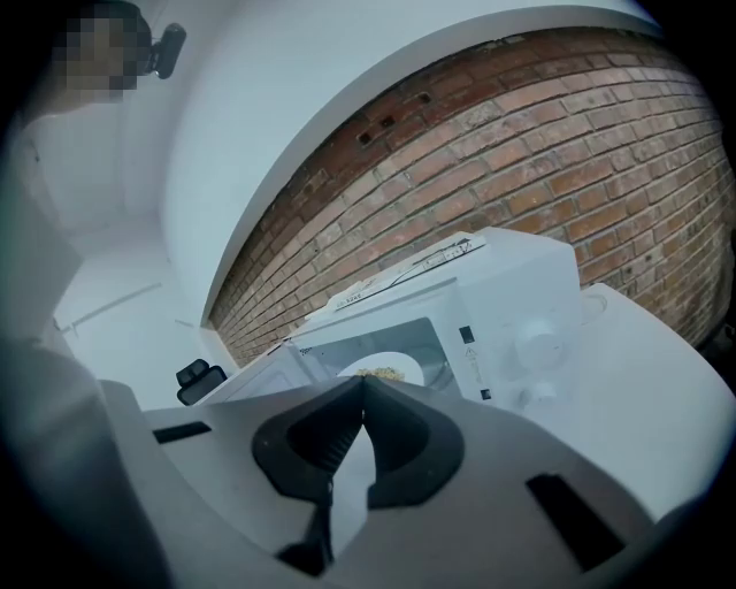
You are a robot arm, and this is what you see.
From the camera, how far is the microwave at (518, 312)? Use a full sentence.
The microwave at (518, 312) lies at roughly 113 millimeters from the camera.
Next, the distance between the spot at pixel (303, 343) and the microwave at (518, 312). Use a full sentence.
distance from the spot at pixel (303, 343) to the microwave at (518, 312) is roughly 327 millimeters
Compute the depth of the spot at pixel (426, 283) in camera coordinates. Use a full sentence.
The distance between the camera and the spot at pixel (426, 283) comes out to 181 millimeters.
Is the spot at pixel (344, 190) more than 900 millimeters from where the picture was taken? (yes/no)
No.
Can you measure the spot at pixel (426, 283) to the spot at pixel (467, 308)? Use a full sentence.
The spot at pixel (426, 283) and the spot at pixel (467, 308) are 54 millimeters apart.
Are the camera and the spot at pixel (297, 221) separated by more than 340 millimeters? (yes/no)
Yes.
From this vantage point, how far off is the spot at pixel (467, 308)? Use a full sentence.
The picture puts the spot at pixel (467, 308) at a depth of 139 millimeters.
